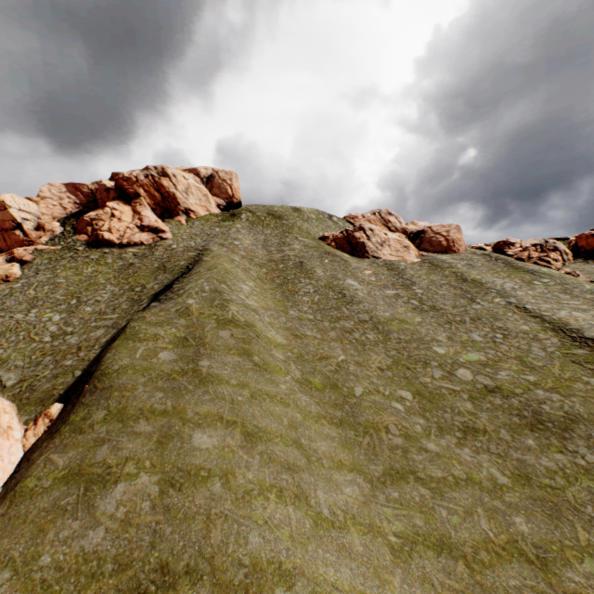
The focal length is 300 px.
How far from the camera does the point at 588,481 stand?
615 inches

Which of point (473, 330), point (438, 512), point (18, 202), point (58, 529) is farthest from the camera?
point (18, 202)

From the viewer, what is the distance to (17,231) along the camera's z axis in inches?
1909

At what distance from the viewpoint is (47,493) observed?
39.7ft

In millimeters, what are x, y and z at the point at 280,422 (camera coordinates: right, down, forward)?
(-925, 7165, 16922)

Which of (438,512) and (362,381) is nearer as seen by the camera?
(438,512)

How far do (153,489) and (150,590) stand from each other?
3.26 m

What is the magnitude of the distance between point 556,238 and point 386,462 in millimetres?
70397

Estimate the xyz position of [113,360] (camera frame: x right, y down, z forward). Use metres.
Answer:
(-11.90, 4.13, 19.28)

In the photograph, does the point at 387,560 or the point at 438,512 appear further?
the point at 438,512

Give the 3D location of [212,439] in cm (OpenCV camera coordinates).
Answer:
(-415, 696, 1452)

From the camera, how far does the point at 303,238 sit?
5653 cm

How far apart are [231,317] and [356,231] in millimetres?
35276

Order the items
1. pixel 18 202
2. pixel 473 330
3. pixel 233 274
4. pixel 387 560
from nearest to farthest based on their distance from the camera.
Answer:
1. pixel 387 560
2. pixel 473 330
3. pixel 233 274
4. pixel 18 202

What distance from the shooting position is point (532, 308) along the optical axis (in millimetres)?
31297

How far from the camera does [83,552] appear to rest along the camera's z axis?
33.4 ft

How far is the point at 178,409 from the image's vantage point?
52.1 ft

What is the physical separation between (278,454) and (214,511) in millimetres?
3991

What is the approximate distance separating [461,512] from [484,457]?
423 centimetres

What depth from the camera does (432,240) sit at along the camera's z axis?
52.6 meters

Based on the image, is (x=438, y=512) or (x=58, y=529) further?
(x=438, y=512)

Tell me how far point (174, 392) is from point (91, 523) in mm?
6878

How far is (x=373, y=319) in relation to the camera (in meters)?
30.9
